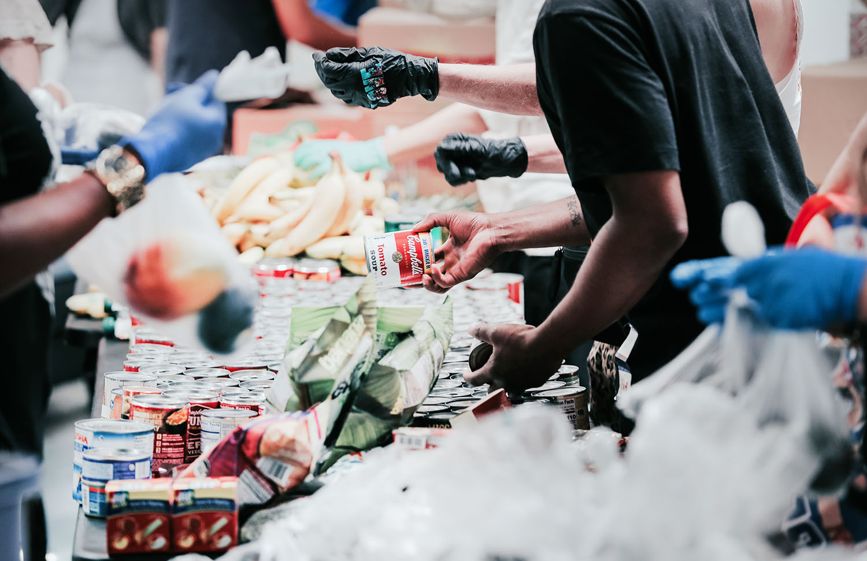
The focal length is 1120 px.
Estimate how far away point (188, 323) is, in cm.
134.5
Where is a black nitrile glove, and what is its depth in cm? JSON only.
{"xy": [376, 75], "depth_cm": 180.8}
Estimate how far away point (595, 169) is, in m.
1.346
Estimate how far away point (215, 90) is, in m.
1.444
